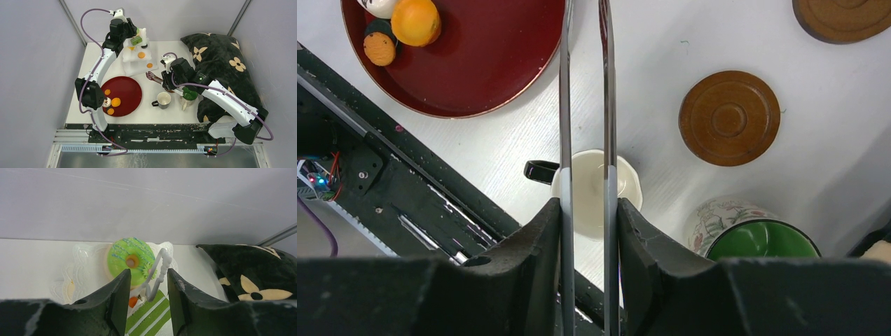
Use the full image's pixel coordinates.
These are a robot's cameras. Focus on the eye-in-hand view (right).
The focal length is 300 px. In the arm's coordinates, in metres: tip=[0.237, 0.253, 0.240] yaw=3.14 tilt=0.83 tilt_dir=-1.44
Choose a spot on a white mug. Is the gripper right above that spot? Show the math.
White mug: at (625, 183)
Going straight down, the gripper lands at: (618, 171)
Offset right in the image: about 0.013 m
Offset up in the image: about -0.004 m
Image right, in the arm's axes = (cos(yaw), sin(yaw)) = (cos(3.14), sin(3.14)) = (-1.000, 0.002)
Image up, in the arm's axes = (-sin(yaw), cos(yaw)) = (-0.002, -1.000)
Move = offset right * image right + offset up * image up = 0.013 * (-1.000, 0.002) + (-0.004) * (-0.002, -1.000) = (-0.013, 0.004) m
Target = tip + move = (0.237, 0.253) + (-0.013, 0.004) = (0.224, 0.257) m
Length of the move = sqrt((-0.013)^2 + 0.004^2) = 0.014 m
Lined up (within 0.02 m)? 0.014 < 0.02, so yes
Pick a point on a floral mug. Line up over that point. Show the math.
Floral mug: at (756, 241)
Going straight down, the gripper lands at: (618, 171)
Offset right in the image: about 0.138 m
Offset up in the image: about -0.064 m
Image right, in the arm's axes = (cos(yaw), sin(yaw)) = (cos(3.14), sin(3.14)) = (-1.000, 0.002)
Image up, in the arm's axes = (-sin(yaw), cos(yaw)) = (-0.002, -1.000)
Move = offset right * image right + offset up * image up = 0.138 * (-1.000, 0.002) + (-0.064) * (-0.002, -1.000) = (-0.138, 0.064) m
Target = tip + move = (0.237, 0.253) + (-0.138, 0.064) = (0.099, 0.317) m
Length of the move = sqrt((-0.138)^2 + 0.064^2) = 0.152 m
Lined up before the move (within 0.02 m)? 0.152 >= 0.02, so no
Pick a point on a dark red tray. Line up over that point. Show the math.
Dark red tray: at (486, 63)
Going straight down, the gripper lands at: (618, 171)
Offset right in the image: about -0.169 m
Offset up in the image: about 0.138 m
Image right, in the arm's axes = (cos(yaw), sin(yaw)) = (cos(3.14), sin(3.14)) = (-1.000, 0.002)
Image up, in the arm's axes = (-sin(yaw), cos(yaw)) = (-0.002, -1.000)
Move = offset right * image right + offset up * image up = -0.169 * (-1.000, 0.002) + 0.138 * (-0.002, -1.000) = (0.169, -0.138) m
Target = tip + move = (0.237, 0.253) + (0.169, -0.138) = (0.406, 0.115) m
Length of the move = sqrt(0.169^2 + (-0.138)^2) = 0.218 m
Lined up before the move (within 0.02 m)? 0.218 >= 0.02, so no
